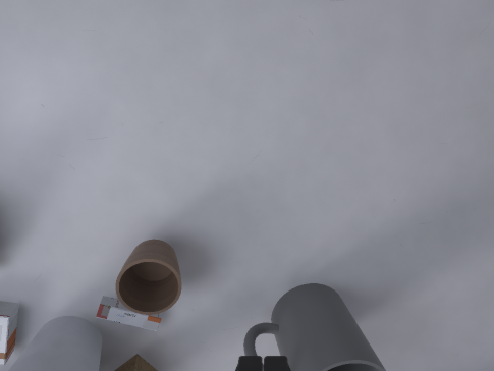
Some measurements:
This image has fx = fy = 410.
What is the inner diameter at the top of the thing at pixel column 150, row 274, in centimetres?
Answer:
4.7
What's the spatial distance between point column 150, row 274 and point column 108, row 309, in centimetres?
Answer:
4.9
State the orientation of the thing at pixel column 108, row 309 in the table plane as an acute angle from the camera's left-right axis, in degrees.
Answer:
22
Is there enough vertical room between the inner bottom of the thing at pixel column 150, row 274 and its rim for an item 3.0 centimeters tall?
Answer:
Yes
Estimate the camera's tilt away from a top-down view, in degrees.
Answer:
19
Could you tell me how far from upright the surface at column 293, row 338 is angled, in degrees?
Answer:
0
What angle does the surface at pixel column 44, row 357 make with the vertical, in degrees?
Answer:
7
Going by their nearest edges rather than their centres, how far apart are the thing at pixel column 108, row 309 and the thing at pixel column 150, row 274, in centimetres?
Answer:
2.7
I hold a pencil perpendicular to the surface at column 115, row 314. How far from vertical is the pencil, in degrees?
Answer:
1
